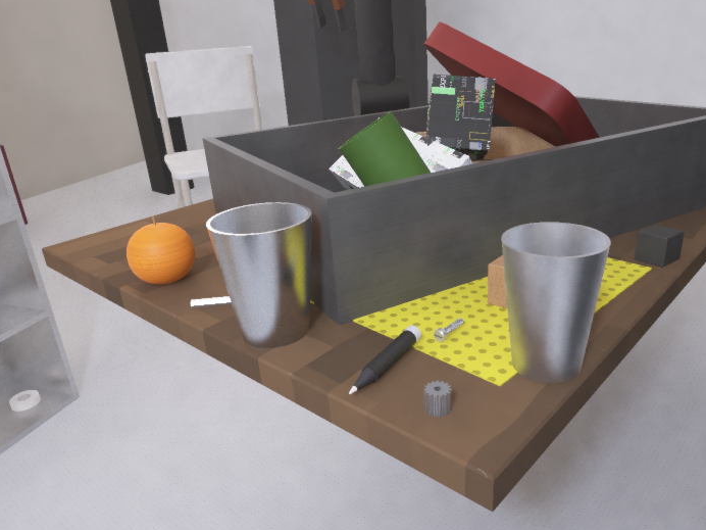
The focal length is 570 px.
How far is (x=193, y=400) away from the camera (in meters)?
1.557

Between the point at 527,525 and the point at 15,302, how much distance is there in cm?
136.5

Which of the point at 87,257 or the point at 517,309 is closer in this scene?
the point at 517,309

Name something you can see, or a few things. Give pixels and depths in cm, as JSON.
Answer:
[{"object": "bolt", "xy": [449, 329], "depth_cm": 48.5}, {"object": "tray", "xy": [514, 88], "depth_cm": 70.4}, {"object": "cup", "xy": [266, 270], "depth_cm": 46.0}, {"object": "box", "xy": [461, 113], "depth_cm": 66.9}]

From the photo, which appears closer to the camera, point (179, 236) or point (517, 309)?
point (517, 309)

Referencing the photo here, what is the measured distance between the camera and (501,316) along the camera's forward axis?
20.26 inches

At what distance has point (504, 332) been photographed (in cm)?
48.7

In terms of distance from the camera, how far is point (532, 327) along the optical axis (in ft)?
1.308

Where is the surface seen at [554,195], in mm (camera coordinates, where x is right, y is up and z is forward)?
(216, 74, 607)

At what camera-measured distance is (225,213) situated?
50.7cm

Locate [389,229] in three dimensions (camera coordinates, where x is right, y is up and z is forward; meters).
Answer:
(0.033, 0.032, 0.518)

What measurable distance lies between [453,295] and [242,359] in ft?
0.692

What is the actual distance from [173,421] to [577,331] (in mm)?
1298

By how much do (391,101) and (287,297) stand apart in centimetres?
66.2

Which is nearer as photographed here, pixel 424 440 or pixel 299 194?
pixel 424 440

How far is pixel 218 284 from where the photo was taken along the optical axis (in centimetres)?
63.4

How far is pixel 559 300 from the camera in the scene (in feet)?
1.247

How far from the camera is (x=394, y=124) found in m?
0.569
